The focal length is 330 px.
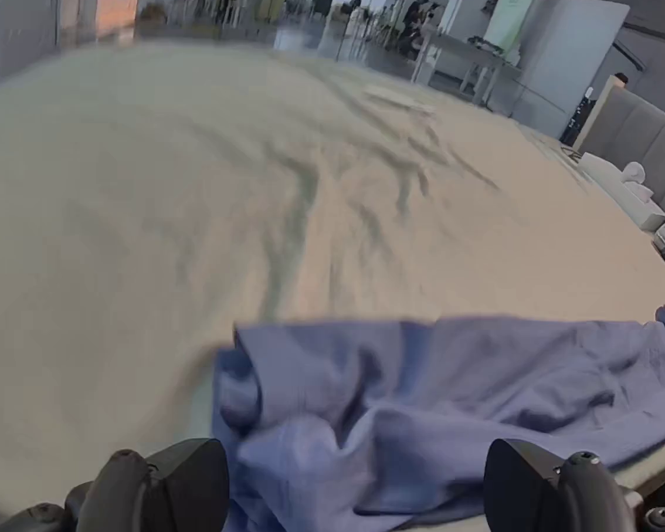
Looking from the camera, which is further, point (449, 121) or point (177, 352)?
point (449, 121)

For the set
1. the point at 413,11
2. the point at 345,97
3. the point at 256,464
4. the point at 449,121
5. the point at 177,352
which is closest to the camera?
the point at 256,464

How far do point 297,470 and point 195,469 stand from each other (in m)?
0.045

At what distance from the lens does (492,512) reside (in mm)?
80

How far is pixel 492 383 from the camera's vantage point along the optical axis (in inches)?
7.26

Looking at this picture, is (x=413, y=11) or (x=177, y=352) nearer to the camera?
(x=177, y=352)

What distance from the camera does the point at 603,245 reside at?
0.445 m

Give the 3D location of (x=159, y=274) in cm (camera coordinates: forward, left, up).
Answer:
(20.4, 11.5, -0.4)

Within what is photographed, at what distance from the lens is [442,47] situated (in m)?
2.699

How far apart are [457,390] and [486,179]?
0.396 m

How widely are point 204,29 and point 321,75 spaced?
17.080 ft

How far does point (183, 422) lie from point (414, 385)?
0.407ft

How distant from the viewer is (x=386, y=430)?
0.130m

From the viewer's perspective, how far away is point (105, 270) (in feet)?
0.642

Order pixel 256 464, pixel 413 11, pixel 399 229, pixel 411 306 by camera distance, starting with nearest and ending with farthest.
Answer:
1. pixel 256 464
2. pixel 411 306
3. pixel 399 229
4. pixel 413 11

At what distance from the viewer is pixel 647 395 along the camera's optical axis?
204 millimetres

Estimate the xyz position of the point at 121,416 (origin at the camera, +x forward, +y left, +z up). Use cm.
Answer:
(13.5, 10.8, -7.2)

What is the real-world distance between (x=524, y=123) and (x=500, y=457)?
385.6cm

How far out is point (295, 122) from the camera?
0.440 meters

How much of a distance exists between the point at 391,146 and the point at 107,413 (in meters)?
0.445

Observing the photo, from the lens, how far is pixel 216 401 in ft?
0.461

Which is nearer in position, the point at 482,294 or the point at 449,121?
the point at 482,294

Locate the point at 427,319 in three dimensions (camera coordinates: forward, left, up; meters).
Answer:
(0.226, -0.067, -0.037)
